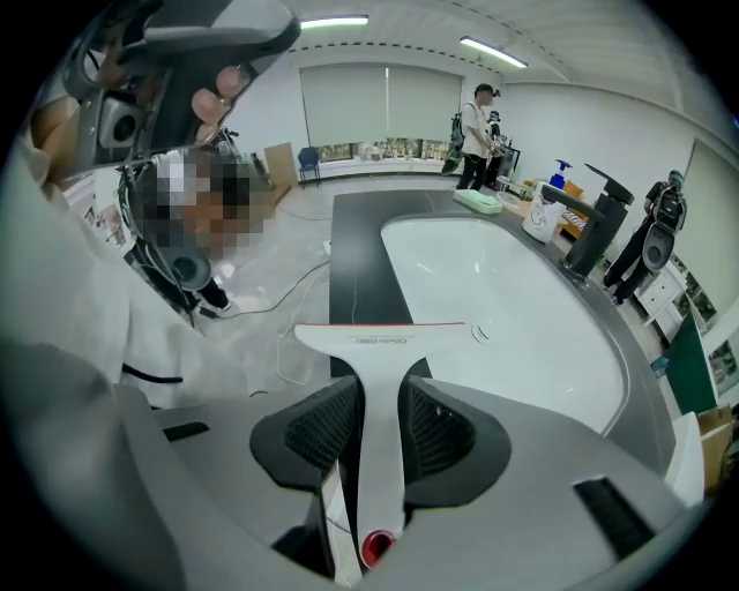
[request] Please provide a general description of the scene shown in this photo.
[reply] A gripper holds a white scraper-like tool with a blade edged in red near a white basin set in a dark countertop with a black faucet. Beyond it is a bright room with white walls, pale window blinds and ceiling lights. Several people are standing in the room, some of them wearing backpacks.
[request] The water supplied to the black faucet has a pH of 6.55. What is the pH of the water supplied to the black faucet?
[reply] The water supplied to the black faucet has a pH of 6.55.
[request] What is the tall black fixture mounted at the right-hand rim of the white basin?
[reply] A faucet
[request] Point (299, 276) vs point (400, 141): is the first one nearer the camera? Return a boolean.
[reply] true
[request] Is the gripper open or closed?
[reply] Closed around an object's handle
